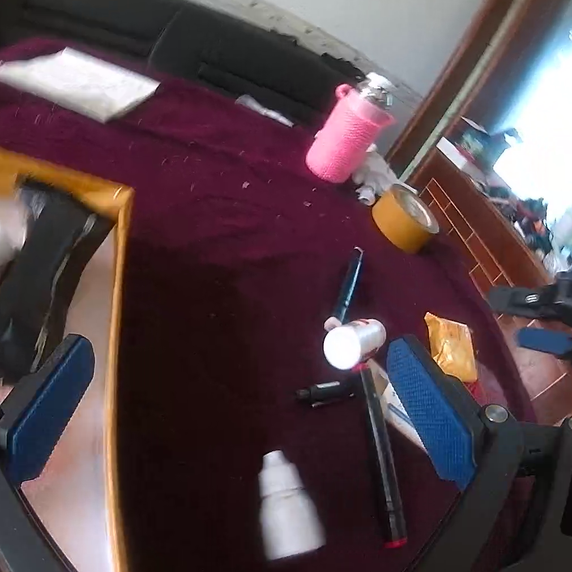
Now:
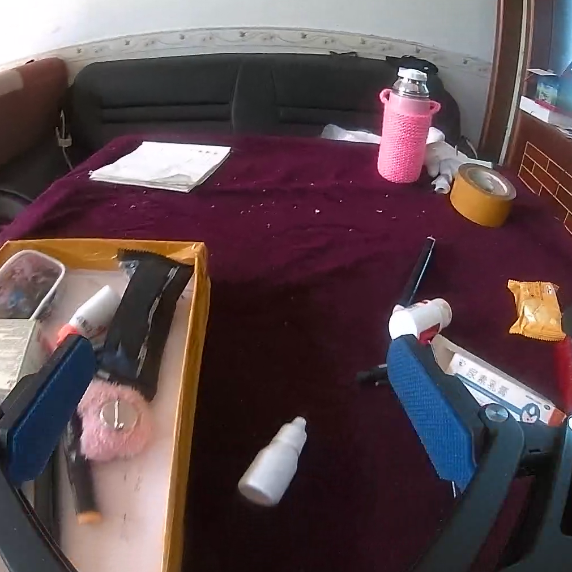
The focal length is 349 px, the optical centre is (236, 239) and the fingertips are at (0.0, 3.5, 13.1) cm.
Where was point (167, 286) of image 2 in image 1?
[79, 242]
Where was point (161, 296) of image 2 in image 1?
[71, 255]
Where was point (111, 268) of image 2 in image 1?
[3, 195]
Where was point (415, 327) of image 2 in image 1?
[360, 347]
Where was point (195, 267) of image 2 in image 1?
[118, 223]
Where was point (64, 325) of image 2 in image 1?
out of view
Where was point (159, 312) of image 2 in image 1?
[64, 278]
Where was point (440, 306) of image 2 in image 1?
[379, 329]
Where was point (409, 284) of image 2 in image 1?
[341, 295]
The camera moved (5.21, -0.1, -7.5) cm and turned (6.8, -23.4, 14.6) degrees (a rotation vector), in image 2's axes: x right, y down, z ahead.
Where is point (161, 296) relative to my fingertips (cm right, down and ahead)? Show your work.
Match in image 1: (71, 255)
Lens distortion: too large to triangulate
Depth by eye ≈ 26.9 cm
Right of the camera ≈ -6.0 cm
Down from the camera ≈ 4.5 cm
From the fingertips = (right, down, depth) - fingertips = (-6.0, 4.5, 26.9) - (0.0, 3.5, 13.1) = (-6.0, 1.0, 13.8) cm
Would the fingertips close on that exact spot? no
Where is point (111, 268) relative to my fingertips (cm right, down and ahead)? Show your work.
Match in image 1: (3, 195)
Lens distortion: too large to triangulate
Depth by eye ≈ 33.1 cm
Right of the camera ≈ -12.5 cm
Down from the camera ≈ 2.9 cm
From the fingertips = (right, down, depth) - fingertips = (-12.5, 2.9, 33.1) - (0.0, 3.5, 13.1) = (-12.5, -0.6, 20.0) cm
Would the fingertips close on that exact spot? no
